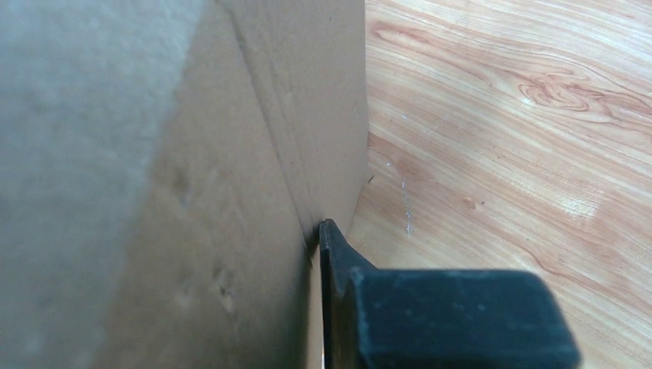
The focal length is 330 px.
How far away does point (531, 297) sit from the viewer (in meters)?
0.033

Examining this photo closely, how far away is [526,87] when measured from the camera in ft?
0.798

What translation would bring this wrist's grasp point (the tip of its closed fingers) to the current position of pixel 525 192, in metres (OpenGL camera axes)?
(0.144, 0.011, -0.074)

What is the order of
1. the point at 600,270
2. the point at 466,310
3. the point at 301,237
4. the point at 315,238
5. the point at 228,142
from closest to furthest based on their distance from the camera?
the point at 466,310, the point at 228,142, the point at 301,237, the point at 315,238, the point at 600,270

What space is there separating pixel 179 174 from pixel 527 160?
0.242 m

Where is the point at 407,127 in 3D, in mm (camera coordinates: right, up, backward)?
(66, 43, -256)

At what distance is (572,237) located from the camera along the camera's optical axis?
8.23 inches

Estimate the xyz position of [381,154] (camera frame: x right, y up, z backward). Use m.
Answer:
(0.046, 0.022, -0.255)

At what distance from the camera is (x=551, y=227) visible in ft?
0.700

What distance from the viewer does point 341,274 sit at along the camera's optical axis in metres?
0.080

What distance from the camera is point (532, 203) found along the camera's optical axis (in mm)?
220

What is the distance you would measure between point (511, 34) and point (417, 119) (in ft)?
0.333

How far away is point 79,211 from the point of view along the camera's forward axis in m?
0.044

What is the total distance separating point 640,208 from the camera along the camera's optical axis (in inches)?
8.07

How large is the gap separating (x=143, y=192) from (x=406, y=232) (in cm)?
20.8

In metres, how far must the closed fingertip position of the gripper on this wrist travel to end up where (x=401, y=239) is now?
0.107

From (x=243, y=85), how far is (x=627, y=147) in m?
0.264

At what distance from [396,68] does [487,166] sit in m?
0.107

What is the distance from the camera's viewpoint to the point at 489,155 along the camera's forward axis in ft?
0.773

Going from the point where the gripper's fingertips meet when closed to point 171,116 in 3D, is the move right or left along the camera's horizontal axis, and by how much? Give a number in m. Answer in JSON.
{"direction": "left", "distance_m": 0.018}

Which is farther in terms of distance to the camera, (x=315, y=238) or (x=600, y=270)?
(x=600, y=270)

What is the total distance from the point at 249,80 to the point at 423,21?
0.260 meters

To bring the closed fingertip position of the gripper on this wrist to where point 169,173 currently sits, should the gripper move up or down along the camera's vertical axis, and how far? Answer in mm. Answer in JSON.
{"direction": "up", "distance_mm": 19}

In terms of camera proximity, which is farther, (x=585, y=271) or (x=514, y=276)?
(x=585, y=271)

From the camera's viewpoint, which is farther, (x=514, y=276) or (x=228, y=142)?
(x=228, y=142)

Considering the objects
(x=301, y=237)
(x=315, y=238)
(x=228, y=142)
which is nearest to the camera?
(x=228, y=142)

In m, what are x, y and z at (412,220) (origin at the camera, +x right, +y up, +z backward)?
(0.064, -0.027, -0.236)
